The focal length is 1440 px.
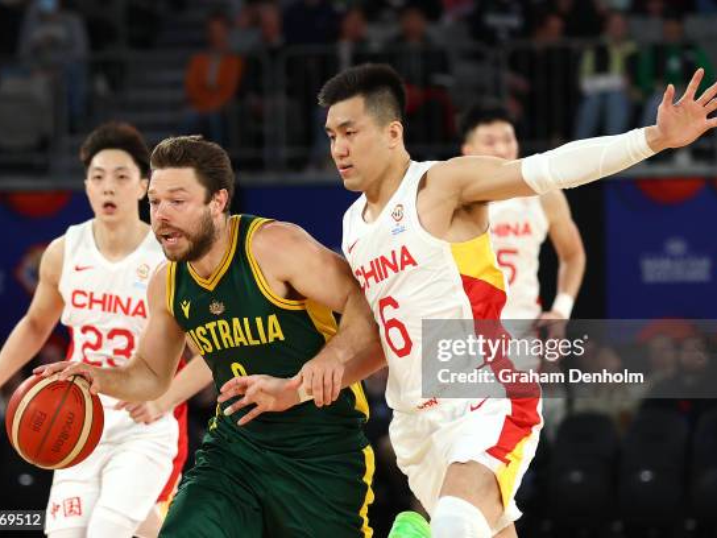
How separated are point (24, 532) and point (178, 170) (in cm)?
589

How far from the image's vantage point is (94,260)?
7.18 m

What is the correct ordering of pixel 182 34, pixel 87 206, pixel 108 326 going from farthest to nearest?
pixel 182 34
pixel 87 206
pixel 108 326

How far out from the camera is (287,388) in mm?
5420

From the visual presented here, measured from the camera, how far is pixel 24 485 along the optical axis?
10344mm

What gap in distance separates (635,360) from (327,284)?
18.8 ft

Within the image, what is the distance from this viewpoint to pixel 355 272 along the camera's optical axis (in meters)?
5.91

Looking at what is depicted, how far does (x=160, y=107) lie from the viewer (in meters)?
14.3

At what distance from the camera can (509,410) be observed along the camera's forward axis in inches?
226

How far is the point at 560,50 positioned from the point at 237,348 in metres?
7.49

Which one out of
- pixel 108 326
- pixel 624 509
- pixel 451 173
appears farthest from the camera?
pixel 624 509

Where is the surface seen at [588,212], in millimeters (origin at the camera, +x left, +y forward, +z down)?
(-1877, 11770, -457)

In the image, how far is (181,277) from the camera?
592 centimetres

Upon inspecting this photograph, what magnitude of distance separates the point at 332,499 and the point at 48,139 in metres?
7.97

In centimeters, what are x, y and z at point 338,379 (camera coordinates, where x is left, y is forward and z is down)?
(8, 540, 41)

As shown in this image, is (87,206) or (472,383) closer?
(472,383)

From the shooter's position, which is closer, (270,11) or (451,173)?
(451,173)

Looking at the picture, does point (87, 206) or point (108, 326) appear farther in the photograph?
point (87, 206)

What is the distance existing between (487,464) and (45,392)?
183cm

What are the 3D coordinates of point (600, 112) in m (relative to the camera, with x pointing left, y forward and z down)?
(-2.07, 12.34, -1.34)

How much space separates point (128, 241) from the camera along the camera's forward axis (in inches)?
286

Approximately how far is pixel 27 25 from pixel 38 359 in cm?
393

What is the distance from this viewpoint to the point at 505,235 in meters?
8.48
